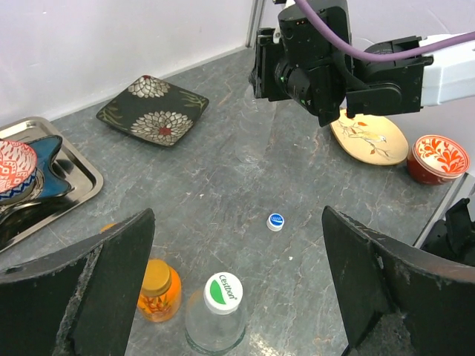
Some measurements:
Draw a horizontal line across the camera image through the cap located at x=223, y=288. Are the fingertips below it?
no
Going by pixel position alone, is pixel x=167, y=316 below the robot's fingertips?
yes
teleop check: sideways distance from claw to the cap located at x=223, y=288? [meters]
0.013m left
